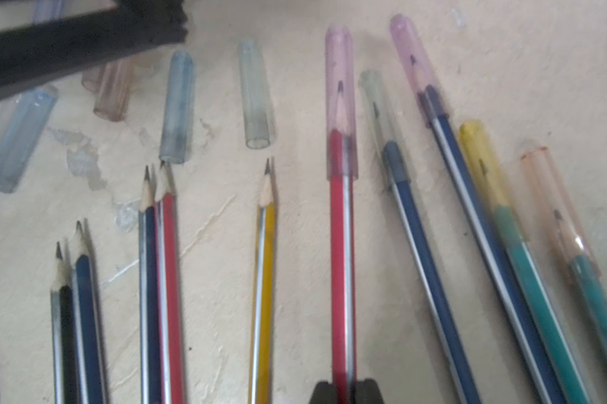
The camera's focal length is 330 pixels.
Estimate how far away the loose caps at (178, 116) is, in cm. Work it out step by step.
Actual span ≈ 5.4 cm
Endpoints: (173, 164), (186, 49)
Apparent span = √((186 - 173)² + (164 - 49)²) = 116 px
Distance from the camera = focal length · actual span / apparent span = 330 · 5.4 / 116 = 15.4 cm
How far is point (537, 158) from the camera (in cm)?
12.5
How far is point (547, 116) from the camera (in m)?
0.135
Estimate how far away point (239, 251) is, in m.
0.138
